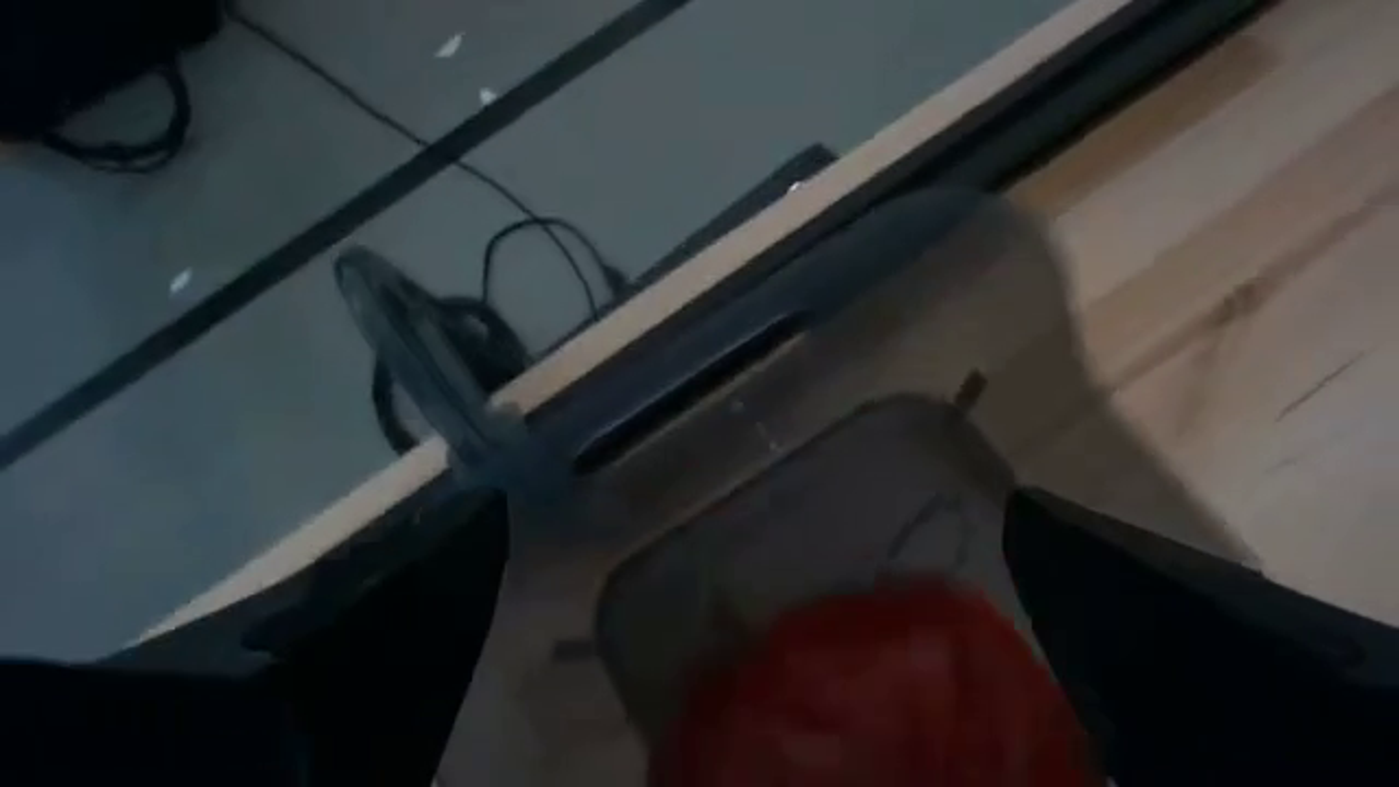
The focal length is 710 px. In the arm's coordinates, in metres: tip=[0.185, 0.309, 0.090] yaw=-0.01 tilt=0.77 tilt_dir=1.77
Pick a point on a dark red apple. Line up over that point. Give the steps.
Dark red apple: at (877, 689)
Spot straight below the gripper: (808, 595)
Error right in the picture ≈ 0.014 m
Error up in the picture ≈ -0.024 m
Picture right, in the arm's axes = (cos(yaw), sin(yaw)) = (cos(-0.01), sin(-0.01)) = (1.000, -0.010)
Picture up, in the arm's axes = (-sin(yaw), cos(yaw)) = (0.010, 1.000)
Move = error right × picture right + error up × picture up = 0.014 × (1.000, -0.010) + (-0.024) × (0.010, 1.000) = (0.014, -0.024) m
Target = tip + move = (0.185, 0.309) + (0.014, -0.024) = (0.199, 0.285) m
Length of the move = √(0.014² + (-0.024)²) = 0.028 m
Lined up before the move (within 0.02 m)? 0.028 ≥ 0.02, so no
